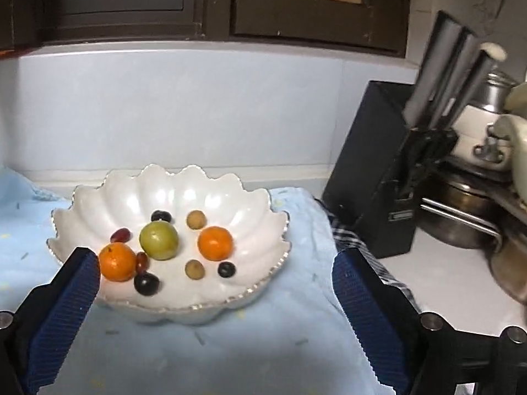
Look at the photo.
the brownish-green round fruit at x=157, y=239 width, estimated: 46 millimeters
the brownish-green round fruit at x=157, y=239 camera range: 384 millimeters
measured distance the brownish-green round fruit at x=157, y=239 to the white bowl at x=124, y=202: 111 millimeters
